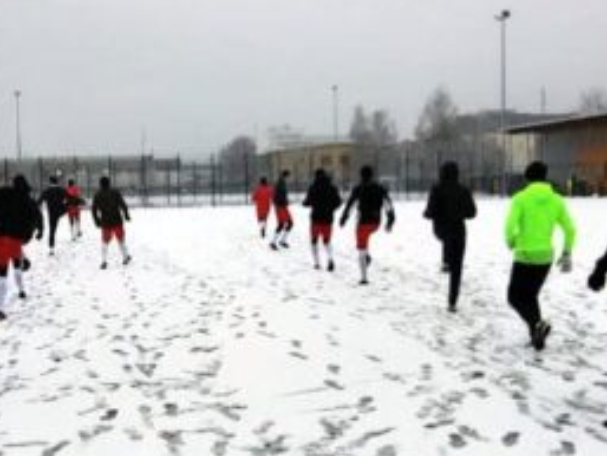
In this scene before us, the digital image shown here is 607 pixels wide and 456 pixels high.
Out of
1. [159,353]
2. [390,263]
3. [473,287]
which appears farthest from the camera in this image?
[390,263]

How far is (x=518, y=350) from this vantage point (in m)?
7.60

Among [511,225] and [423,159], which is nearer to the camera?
[511,225]

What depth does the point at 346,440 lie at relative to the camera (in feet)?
16.5

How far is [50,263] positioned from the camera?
46.0ft

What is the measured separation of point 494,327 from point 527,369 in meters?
1.76

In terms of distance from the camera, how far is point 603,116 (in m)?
50.0

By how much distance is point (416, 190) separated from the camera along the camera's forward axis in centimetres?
4890

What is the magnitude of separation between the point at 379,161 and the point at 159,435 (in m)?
51.2

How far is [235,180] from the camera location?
49816mm

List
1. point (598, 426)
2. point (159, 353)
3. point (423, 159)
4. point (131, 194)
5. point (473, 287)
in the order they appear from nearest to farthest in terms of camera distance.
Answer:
point (598, 426)
point (159, 353)
point (473, 287)
point (131, 194)
point (423, 159)

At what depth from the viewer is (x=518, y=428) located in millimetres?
5385

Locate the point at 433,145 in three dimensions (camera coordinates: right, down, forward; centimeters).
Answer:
(1006, -670, 5891)

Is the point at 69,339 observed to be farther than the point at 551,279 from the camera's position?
No

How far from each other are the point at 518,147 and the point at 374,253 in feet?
182

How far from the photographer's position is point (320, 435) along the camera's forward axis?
201 inches

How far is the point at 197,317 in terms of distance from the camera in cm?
891

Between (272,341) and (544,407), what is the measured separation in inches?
113

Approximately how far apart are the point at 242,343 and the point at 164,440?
277 cm

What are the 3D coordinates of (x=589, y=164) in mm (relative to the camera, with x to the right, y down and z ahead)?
(20000, -4644, 54344)

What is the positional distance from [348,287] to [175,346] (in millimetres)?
4323

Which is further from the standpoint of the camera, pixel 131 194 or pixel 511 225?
pixel 131 194

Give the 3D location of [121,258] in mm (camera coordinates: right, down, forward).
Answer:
(-3908, 663, 14591)
